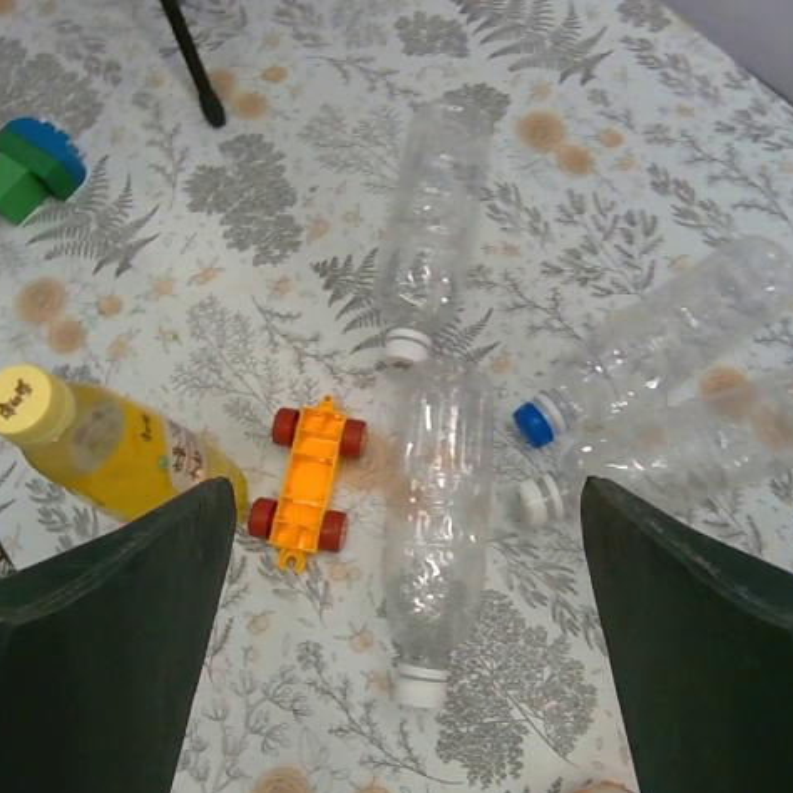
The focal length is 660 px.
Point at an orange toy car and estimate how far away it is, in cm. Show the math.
Pixel: (296, 522)
Edges: (287, 567), (329, 397)
Apparent span = sqrt((329 - 287)**2 + (567 - 397)**2) = 175 px
Actual span ~ 11.9 cm
Depth = focal length * actual span / apparent span = 660 * 11.9 / 175 = 44.9 cm
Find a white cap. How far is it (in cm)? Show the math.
Pixel: (419, 685)
Edges: (396, 683), (445, 691)
Apparent span = sqrt((445 - 396)**2 + (691 - 683)**2) = 50 px
Actual span ~ 2.9 cm
Depth = focal length * actual span / apparent span = 660 * 2.9 / 50 = 38.3 cm
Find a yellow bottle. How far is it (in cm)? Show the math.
Pixel: (124, 459)
Edges: (88, 499), (139, 405)
Apparent span = sqrt((139 - 88)**2 + (499 - 405)**2) = 107 px
Actual span ~ 4.9 cm
Depth = focal length * actual span / apparent span = 660 * 4.9 / 107 = 30.2 cm
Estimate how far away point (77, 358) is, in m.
0.497
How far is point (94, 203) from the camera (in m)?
0.540
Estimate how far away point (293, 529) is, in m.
0.434
